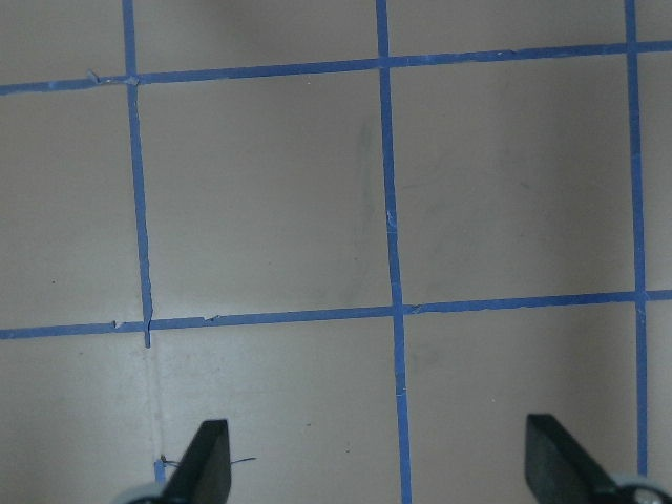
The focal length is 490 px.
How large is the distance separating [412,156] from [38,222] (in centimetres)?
37.2

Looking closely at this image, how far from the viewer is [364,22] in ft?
1.523

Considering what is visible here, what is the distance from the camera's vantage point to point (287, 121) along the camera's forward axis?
0.471m

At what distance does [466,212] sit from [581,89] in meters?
0.159

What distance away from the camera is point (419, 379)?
19.15 inches

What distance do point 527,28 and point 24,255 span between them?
0.536 metres

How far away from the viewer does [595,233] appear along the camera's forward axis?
47.6 centimetres

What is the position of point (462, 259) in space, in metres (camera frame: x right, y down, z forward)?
(0.122, 0.008, 0.479)

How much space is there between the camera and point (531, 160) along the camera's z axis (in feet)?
1.547

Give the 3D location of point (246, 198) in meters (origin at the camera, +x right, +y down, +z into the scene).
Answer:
(-0.090, -0.052, 0.476)

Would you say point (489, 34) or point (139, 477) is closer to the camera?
point (489, 34)

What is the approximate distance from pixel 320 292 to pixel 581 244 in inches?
10.19

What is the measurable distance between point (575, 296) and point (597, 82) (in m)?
0.207

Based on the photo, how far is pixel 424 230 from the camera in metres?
0.477

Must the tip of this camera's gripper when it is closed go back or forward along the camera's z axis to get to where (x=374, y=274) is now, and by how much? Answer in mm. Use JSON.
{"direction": "forward", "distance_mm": 320}

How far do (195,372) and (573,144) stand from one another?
0.432 m

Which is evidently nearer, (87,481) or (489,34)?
(489,34)

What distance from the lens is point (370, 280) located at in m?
0.480

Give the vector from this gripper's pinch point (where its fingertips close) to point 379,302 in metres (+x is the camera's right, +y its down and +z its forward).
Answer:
(0.029, -0.007, 0.322)

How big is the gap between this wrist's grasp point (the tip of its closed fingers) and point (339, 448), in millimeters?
360

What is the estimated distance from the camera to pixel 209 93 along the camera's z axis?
18.49 inches

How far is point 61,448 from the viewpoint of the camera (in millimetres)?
494

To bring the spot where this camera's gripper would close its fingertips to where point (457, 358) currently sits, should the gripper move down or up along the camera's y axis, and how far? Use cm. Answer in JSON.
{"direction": "down", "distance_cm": 4.8}

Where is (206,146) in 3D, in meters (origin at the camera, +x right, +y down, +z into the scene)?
(-0.128, -0.102, 0.473)
